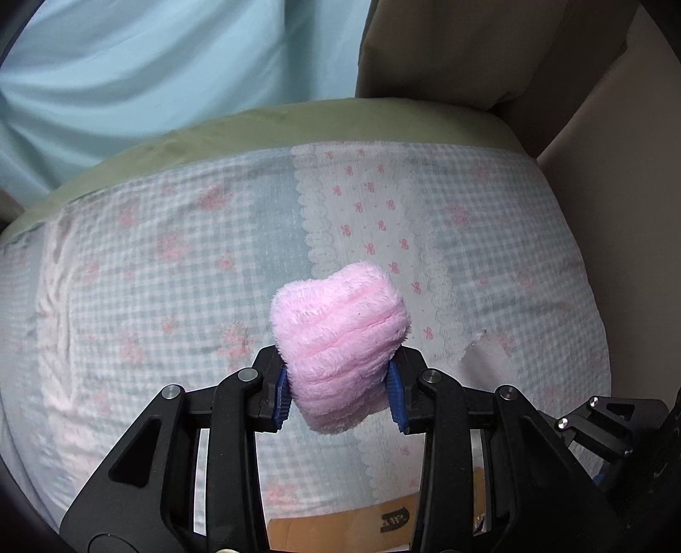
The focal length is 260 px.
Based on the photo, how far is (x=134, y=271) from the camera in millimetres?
294

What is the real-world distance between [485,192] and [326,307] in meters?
0.422

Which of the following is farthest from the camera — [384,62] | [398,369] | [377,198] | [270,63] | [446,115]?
[270,63]

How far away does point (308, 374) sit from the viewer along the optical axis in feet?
0.270

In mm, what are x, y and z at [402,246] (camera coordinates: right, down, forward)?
(84, -20, 350)

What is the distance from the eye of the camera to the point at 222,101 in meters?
0.554

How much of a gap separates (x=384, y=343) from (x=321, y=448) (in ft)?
0.872

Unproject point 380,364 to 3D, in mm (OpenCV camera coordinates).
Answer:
(15, 38, 91)

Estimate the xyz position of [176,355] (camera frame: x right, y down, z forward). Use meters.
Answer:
(-0.209, 0.121, 0.272)

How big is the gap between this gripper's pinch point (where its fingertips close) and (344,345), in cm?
4.4

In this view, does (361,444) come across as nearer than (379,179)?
Yes

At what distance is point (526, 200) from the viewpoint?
1.339 feet

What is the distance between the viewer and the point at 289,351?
87 mm

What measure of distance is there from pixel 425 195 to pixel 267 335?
0.985 ft

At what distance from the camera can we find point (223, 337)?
0.948 feet

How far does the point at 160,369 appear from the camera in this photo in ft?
0.860

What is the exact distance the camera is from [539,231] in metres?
0.390

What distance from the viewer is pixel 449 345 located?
31.5 cm

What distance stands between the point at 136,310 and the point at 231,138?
308 mm

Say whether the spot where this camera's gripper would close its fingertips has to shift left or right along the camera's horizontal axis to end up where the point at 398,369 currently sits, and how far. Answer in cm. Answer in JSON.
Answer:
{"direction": "right", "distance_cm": 2.1}

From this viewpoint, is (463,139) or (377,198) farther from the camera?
(463,139)

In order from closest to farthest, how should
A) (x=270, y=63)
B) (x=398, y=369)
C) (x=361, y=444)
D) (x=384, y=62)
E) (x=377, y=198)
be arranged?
(x=398, y=369)
(x=361, y=444)
(x=377, y=198)
(x=384, y=62)
(x=270, y=63)

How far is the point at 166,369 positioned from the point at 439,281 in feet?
1.266

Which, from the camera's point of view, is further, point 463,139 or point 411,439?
point 463,139

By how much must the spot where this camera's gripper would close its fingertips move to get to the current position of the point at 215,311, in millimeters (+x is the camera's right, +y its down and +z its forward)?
(-156, 28, 166)

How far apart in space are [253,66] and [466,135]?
1.714 ft

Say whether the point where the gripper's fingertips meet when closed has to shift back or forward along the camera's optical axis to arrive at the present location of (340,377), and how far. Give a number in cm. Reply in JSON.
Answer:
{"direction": "back", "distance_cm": 4.6}
